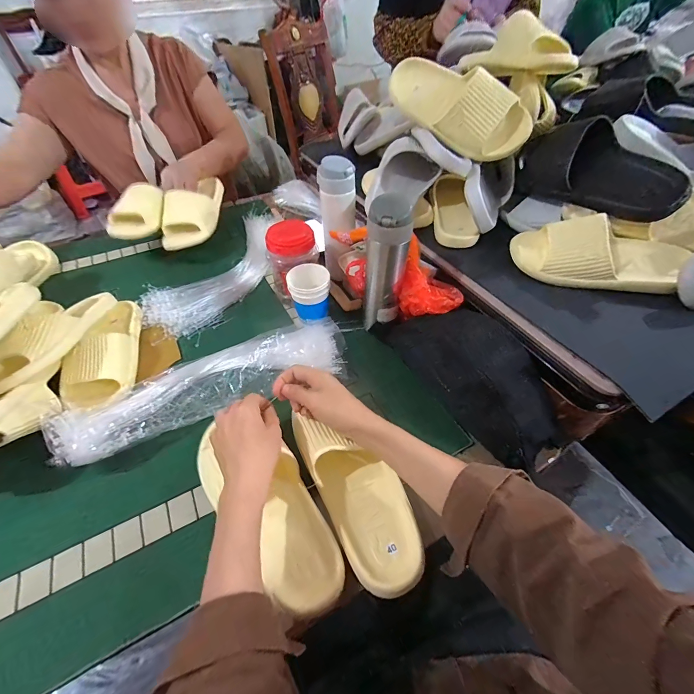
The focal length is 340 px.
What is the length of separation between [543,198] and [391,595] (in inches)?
25.52

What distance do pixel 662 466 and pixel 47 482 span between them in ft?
3.39

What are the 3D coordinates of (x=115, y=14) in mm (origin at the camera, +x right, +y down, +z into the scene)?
(-533, -765, 778)

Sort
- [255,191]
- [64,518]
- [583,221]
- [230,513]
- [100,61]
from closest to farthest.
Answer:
[230,513] → [64,518] → [583,221] → [100,61] → [255,191]

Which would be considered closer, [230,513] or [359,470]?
[230,513]

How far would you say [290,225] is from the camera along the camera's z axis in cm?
59.2

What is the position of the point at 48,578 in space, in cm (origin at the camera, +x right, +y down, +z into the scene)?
(-33.7, 26.2, 38.2)

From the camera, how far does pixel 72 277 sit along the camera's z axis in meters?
0.75

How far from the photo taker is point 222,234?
86.1 cm

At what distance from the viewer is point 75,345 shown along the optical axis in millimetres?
550

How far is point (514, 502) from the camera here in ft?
0.98

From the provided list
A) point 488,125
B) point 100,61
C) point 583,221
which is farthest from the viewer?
point 100,61

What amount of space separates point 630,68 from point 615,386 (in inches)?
48.73

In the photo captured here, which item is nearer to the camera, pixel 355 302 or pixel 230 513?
pixel 230 513

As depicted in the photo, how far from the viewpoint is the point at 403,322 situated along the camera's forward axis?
0.55m

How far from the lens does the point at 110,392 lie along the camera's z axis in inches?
20.20

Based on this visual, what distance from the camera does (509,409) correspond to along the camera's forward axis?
43.8 cm

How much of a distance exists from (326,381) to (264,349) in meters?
0.17

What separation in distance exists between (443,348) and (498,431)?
0.13 meters

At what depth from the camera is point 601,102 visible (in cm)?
56.8

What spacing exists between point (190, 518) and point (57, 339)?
337 millimetres

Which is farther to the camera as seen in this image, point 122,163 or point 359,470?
point 122,163

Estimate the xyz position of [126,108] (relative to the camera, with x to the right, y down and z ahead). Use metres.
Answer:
(-0.564, -0.609, 0.865)
